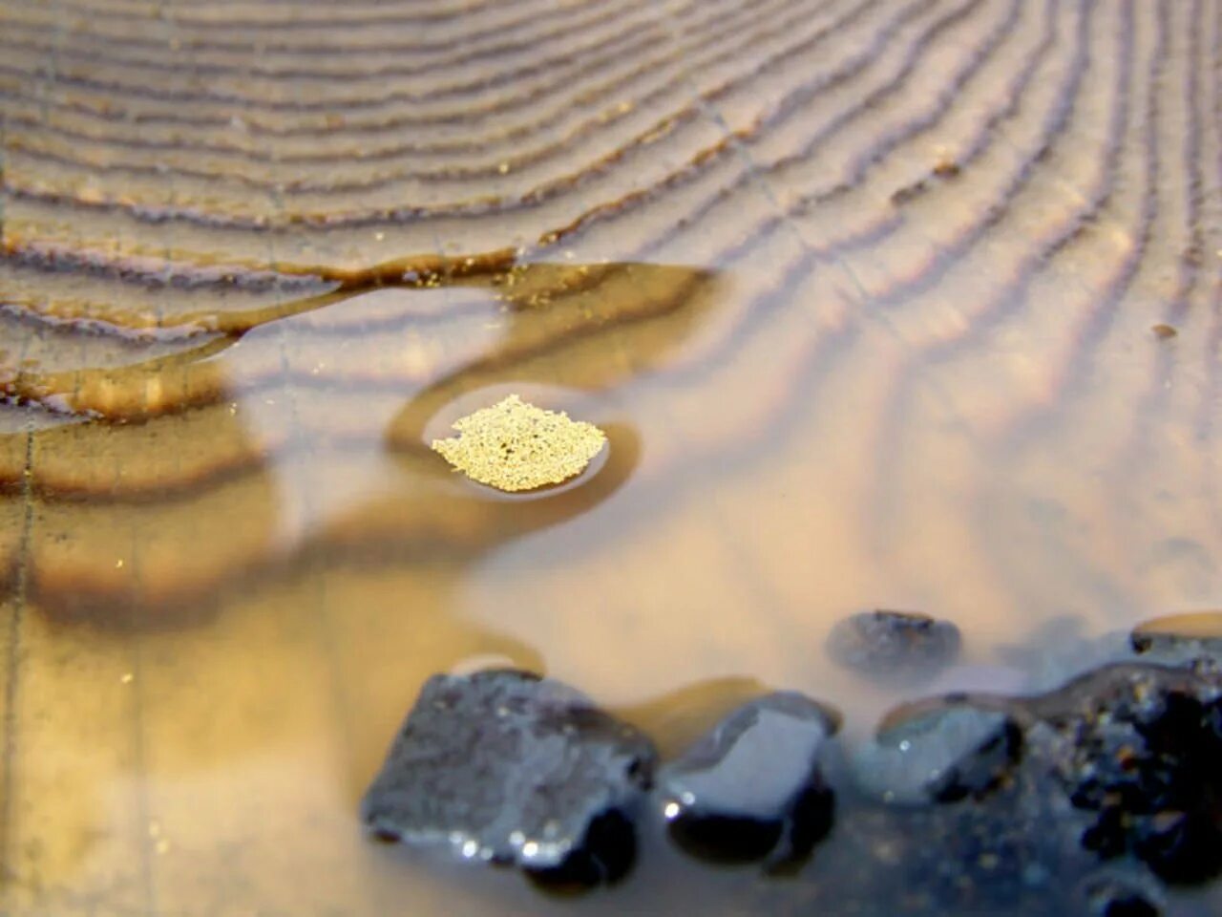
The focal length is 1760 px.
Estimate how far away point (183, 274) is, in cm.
9.6
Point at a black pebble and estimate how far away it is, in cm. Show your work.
Location: (515, 778)
Edge pixels: (388, 756), (640, 798)
Apparent span = √((640 − 388)² + (798 − 756)²) = 255 px
True span ≈ 1.0 cm
Distance = focal length × true span / apparent span = 1760 × 1.0 / 255 = 6.9 cm
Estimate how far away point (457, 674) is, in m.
0.077
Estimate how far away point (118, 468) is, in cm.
8.5
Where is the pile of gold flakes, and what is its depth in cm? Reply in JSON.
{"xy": [520, 445], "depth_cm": 8.6}
